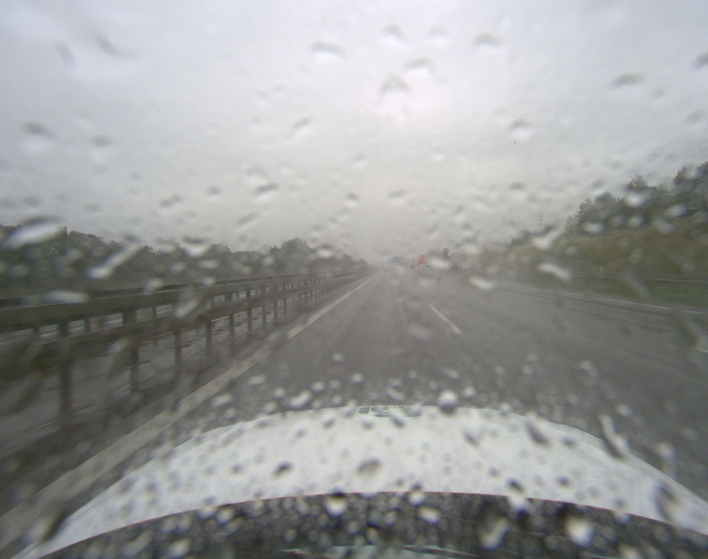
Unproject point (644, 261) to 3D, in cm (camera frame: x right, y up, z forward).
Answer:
(1915, 115, 2312)

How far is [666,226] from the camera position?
82.5 ft

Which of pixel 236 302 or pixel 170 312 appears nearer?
pixel 170 312

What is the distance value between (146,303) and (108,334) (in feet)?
4.00

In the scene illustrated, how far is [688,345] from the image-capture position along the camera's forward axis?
6.21 m

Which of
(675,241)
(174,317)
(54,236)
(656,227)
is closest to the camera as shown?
(174,317)

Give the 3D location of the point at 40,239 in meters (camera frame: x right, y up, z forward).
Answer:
(-26.03, 3.38, 33.79)

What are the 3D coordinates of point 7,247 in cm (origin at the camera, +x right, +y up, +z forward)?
(-2709, 261, 3206)

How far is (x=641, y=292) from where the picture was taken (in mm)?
16990

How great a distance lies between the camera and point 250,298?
35.6ft

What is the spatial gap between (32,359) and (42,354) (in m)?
0.16

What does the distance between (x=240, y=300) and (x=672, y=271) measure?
21.8 metres

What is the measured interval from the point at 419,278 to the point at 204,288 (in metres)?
22.9

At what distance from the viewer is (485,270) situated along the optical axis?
33967mm

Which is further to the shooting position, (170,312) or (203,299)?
(203,299)

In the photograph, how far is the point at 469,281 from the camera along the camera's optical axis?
3425cm

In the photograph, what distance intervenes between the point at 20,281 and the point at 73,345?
34.9 m

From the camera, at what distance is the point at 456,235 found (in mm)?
34604

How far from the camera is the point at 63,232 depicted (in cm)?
3663

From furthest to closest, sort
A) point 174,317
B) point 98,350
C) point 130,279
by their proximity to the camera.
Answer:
point 130,279 → point 174,317 → point 98,350

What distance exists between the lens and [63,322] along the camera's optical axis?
5.48 m

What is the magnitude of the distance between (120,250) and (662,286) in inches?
1956

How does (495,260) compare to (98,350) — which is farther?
(495,260)
